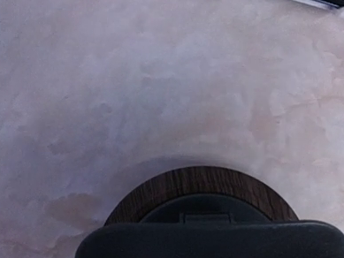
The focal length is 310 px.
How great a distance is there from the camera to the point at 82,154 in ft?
0.475

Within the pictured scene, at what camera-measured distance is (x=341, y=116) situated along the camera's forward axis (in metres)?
0.140

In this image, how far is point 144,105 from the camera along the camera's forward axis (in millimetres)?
148

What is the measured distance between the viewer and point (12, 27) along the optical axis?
0.167m

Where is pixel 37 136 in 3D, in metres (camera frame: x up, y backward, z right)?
(-0.003, -0.149, -0.068)

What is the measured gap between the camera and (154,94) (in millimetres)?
149

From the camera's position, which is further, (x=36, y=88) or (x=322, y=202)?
(x=36, y=88)

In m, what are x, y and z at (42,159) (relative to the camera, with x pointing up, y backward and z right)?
(-0.014, -0.146, -0.065)

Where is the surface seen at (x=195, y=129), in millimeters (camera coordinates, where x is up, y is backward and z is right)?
(0, -144, 11)

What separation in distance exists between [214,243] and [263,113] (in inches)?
3.71

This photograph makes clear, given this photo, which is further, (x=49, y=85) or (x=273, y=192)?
(x=49, y=85)

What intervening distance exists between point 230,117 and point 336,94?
0.057 metres

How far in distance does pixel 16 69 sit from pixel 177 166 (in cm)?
10.5

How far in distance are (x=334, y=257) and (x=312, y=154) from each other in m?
0.083

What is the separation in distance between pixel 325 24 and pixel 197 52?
0.075 metres

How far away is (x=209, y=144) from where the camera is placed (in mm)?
142

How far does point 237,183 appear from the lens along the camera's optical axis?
126 millimetres

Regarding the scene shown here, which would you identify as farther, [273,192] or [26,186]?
[26,186]

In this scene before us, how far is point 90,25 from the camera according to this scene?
0.162 metres

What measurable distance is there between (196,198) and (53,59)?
0.349 feet

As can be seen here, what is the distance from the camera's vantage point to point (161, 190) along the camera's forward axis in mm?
127
